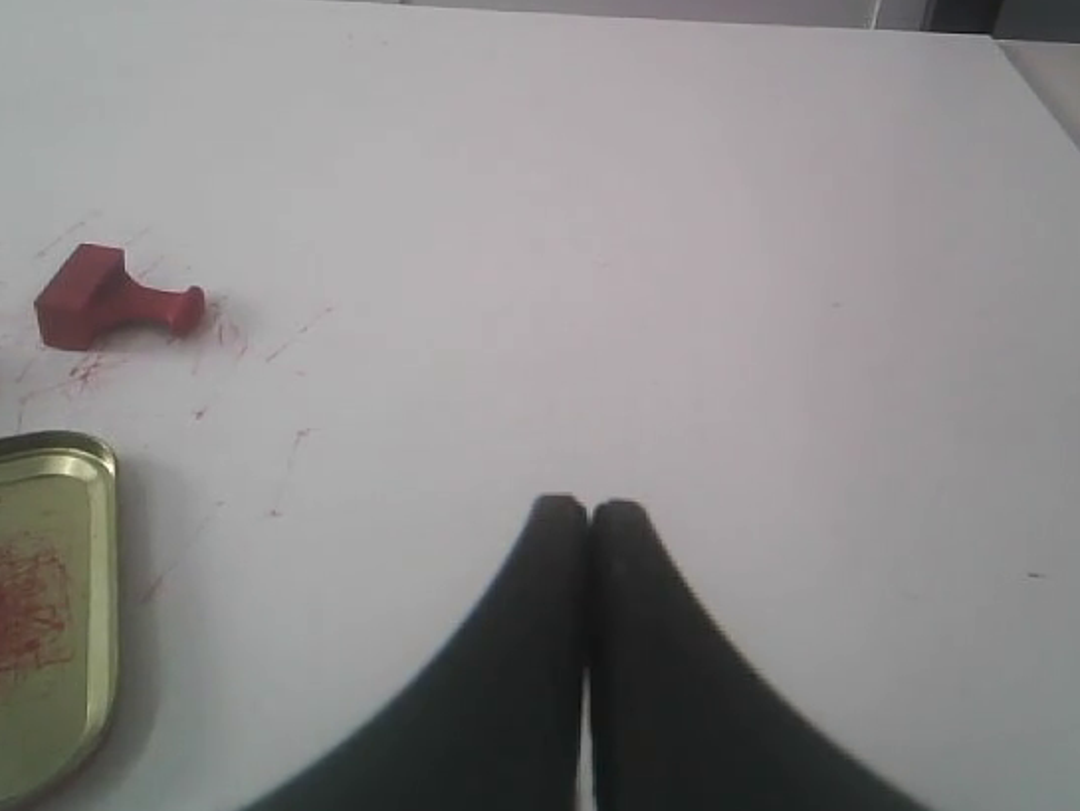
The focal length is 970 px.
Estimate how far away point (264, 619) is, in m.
0.304
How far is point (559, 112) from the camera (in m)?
0.588
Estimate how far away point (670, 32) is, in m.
0.693
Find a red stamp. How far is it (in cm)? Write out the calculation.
Position in the image: (109, 302)
Endpoints: (111, 248), (123, 330)
Apparent size = √((123 - 111)² + (330 - 248)²) = 83 px
Actual size ≈ 3.5 cm
Depth = focal length × actual size / apparent size = 970 × 3.5 / 83 = 40.9 cm
